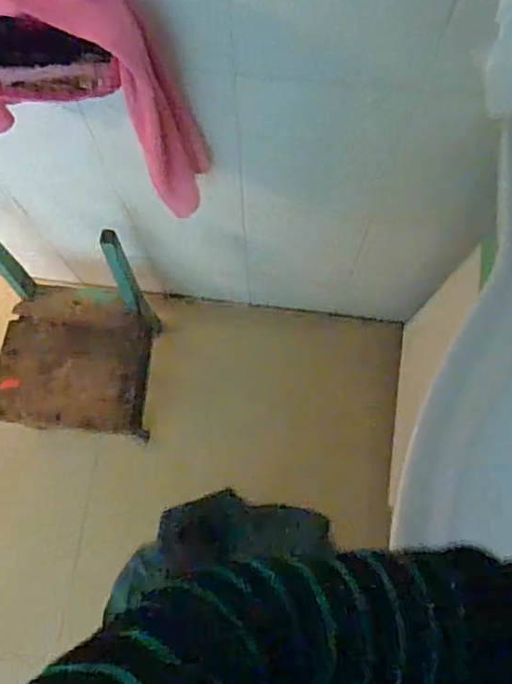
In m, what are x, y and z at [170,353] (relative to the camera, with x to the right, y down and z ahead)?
(-0.203, 0.027, 1.456)

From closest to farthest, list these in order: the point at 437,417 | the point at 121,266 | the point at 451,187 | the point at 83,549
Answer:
1. the point at 437,417
2. the point at 451,187
3. the point at 121,266
4. the point at 83,549

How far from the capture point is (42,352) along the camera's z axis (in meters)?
1.238

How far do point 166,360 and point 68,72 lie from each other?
91.2 centimetres

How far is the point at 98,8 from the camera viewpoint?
0.519 metres

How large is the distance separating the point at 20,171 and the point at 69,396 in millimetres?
443

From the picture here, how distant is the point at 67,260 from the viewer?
1.249 meters

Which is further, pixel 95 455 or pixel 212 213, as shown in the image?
pixel 95 455

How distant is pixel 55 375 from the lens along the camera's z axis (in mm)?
1223

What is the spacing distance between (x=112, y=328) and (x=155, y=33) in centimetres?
70.3

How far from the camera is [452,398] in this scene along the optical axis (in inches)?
22.93

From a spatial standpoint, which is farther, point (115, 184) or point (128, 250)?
point (128, 250)

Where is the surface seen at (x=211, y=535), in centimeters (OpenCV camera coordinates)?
(-9.9, 42.8, 139.2)

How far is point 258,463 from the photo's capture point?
4.876 feet

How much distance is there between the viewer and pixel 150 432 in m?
1.449

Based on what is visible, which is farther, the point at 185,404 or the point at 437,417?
the point at 185,404

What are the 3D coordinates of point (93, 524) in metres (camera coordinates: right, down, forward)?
(-0.366, 0.409, 1.404)

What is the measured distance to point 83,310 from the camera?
127.2 cm

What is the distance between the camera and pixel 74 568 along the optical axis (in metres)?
1.377

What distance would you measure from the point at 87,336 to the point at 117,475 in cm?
38.1

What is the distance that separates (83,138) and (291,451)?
854 mm

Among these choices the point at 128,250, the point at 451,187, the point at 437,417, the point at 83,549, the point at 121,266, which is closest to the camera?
the point at 437,417

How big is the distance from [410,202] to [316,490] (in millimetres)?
740
